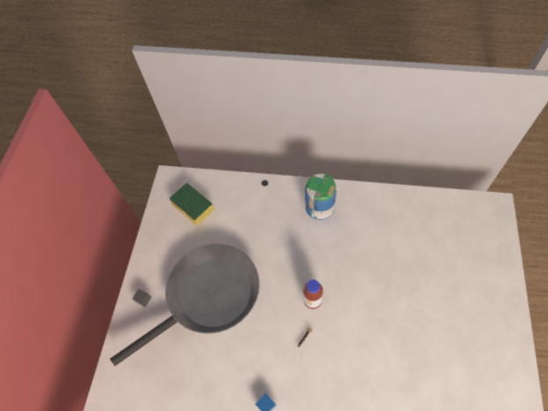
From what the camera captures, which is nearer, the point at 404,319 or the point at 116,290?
the point at 404,319

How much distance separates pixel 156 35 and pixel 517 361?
2430mm

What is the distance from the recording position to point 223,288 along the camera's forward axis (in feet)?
3.83

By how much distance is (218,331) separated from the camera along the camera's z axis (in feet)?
3.53

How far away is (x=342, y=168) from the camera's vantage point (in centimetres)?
150.4

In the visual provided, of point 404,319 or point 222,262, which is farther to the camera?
point 222,262

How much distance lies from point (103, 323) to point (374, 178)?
106.8 centimetres

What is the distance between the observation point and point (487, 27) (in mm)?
2485

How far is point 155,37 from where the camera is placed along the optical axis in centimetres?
259.7

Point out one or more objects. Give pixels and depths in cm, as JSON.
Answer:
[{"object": "block", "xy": [141, 298], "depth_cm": 114.3}, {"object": "pan", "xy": [205, 293], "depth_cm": 116.5}, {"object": "sponge", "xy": [192, 203], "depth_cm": 126.3}, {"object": "bottle", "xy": [313, 294], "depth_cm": 105.1}]

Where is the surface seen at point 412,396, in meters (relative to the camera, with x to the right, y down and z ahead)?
(0.324, 0.447, 1.010)

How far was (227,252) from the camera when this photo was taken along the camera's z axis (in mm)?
1195

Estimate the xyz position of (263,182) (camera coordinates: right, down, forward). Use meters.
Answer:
(-0.030, -0.068, 1.327)

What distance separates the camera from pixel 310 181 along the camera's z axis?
1.18m

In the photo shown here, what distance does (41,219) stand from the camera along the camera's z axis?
1.18 metres

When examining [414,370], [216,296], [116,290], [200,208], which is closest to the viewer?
[414,370]

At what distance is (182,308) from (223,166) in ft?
1.99

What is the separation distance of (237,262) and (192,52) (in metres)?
0.56
